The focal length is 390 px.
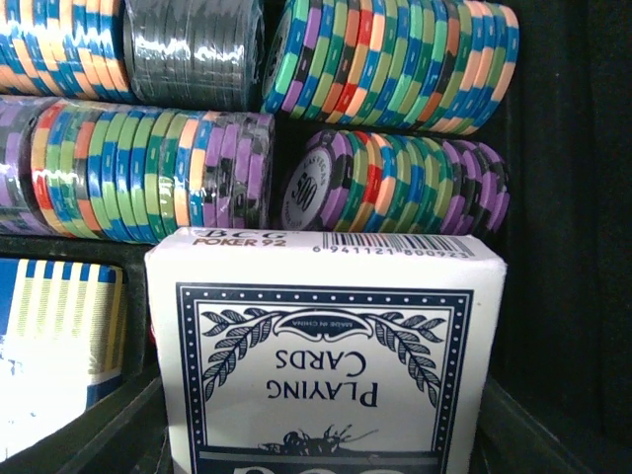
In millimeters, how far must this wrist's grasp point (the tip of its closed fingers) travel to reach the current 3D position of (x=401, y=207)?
48

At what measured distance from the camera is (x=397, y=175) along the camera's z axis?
10.2cm

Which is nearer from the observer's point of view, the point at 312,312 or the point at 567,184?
the point at 312,312

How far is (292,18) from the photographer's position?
4.23 inches

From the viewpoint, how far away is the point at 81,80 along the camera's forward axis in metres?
0.110

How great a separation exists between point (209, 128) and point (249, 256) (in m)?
0.048

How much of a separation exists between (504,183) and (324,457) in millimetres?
81

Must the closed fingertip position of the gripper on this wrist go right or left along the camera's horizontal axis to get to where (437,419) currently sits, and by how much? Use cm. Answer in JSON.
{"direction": "right", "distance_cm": 2.3}

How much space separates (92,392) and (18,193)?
0.182ft

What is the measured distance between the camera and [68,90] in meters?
0.113

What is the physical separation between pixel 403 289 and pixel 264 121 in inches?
2.38

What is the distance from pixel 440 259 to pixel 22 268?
111 millimetres

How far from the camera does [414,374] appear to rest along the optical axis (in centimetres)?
7.3

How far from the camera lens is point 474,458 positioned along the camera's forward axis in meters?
0.079

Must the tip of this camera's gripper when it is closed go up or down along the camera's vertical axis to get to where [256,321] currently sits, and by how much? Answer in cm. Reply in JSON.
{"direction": "up", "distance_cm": 1.9}

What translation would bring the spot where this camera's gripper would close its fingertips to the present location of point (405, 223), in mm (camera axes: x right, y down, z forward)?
(23, -38, 7)

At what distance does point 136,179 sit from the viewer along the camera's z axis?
0.095 meters

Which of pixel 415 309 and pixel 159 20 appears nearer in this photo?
pixel 415 309

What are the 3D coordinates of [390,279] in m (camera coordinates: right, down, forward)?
(0.013, 0.008, 0.068)

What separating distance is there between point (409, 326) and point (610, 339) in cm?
6.3

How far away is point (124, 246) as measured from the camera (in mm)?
112

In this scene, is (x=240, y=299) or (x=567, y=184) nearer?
(x=240, y=299)

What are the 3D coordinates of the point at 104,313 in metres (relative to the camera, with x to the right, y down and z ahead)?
(-0.058, 0.021, 0.106)

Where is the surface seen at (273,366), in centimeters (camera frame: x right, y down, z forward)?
(-0.8, 2.4, 7.2)

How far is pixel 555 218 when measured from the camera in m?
0.102
